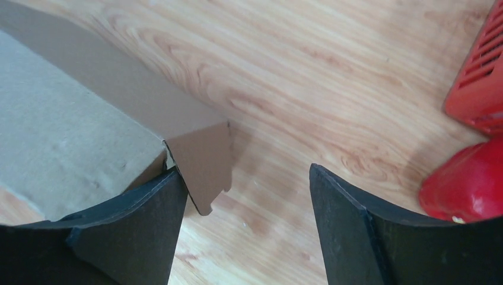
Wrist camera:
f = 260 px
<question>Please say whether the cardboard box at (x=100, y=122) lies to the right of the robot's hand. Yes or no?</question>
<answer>no</answer>
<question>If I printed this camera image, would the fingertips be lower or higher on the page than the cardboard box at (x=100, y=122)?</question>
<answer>lower</answer>
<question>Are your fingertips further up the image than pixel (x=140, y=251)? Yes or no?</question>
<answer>yes</answer>
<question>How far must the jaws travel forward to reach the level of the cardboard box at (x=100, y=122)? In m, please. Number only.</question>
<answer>0.008</answer>
